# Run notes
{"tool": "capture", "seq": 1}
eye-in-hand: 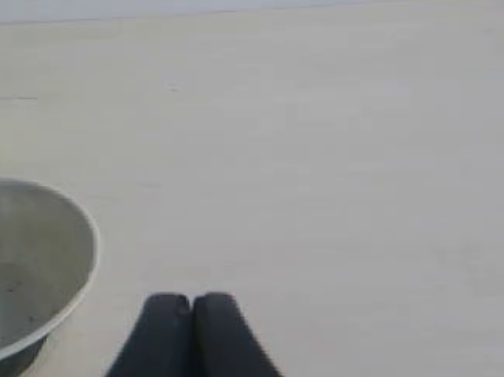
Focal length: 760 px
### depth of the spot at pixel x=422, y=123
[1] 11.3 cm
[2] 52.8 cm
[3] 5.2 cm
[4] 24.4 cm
2

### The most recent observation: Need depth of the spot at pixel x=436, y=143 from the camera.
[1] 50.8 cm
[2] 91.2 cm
1

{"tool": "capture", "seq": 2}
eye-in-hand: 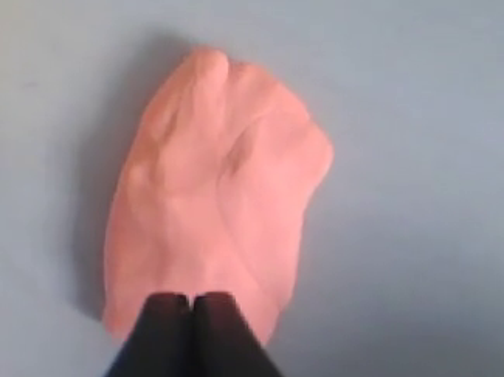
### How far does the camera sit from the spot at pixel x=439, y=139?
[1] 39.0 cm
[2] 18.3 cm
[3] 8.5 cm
2

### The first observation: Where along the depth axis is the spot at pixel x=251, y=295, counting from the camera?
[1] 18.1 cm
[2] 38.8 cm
2

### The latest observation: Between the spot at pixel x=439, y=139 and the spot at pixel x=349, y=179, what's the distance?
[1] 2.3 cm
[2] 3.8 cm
1

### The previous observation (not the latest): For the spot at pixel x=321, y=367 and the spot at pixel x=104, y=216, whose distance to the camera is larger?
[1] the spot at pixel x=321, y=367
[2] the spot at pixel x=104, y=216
2

